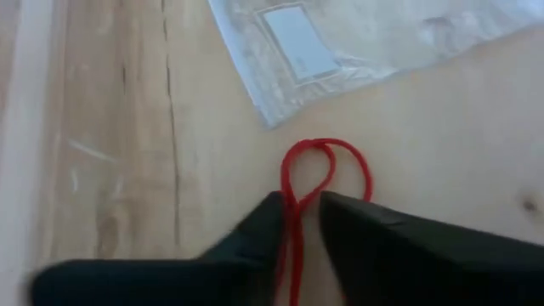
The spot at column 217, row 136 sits 11.6cm from the camera.
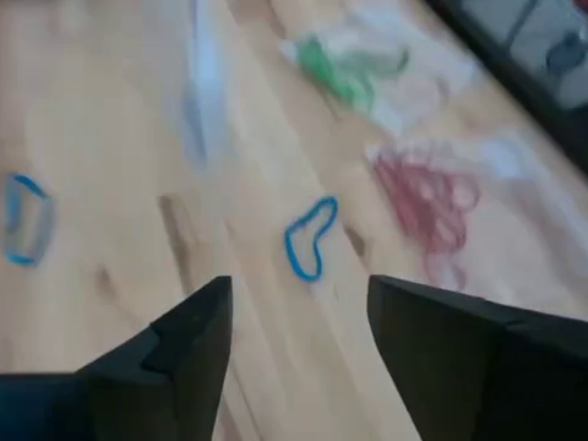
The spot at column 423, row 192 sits 34.4cm from the camera.
